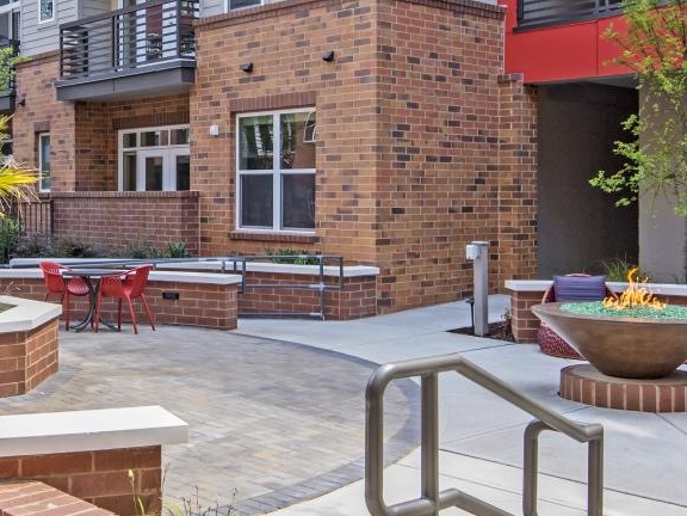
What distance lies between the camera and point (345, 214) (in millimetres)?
15348

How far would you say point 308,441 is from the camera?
7270 mm

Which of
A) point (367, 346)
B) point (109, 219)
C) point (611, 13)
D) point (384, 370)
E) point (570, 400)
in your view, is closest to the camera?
point (384, 370)

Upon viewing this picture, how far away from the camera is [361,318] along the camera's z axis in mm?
14537

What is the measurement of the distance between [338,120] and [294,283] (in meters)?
2.52

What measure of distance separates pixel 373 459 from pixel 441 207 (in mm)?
13253

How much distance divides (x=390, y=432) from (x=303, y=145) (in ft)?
29.0

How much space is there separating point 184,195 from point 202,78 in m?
1.97

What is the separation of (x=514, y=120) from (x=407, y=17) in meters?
2.69

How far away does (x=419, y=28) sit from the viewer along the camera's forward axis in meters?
15.5

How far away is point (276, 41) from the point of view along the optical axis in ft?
53.0

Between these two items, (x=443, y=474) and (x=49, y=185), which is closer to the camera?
(x=443, y=474)

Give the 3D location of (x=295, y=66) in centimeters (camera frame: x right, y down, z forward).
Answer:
(-77, -290, 1588)

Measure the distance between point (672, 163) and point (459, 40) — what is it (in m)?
3.59

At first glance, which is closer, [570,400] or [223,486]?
[223,486]

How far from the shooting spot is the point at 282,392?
9.04 m

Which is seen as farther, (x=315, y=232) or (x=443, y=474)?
(x=315, y=232)

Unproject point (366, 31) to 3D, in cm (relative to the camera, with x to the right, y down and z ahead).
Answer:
(28, -320, 1497)

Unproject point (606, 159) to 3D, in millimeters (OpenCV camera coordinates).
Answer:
(4460, -1724, 19114)

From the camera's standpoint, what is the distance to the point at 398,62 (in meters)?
15.2

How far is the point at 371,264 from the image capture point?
1501 cm

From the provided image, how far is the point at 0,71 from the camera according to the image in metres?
20.6

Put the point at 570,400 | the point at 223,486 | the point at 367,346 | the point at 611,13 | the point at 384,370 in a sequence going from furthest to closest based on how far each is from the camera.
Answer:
the point at 611,13 > the point at 367,346 > the point at 570,400 > the point at 223,486 > the point at 384,370
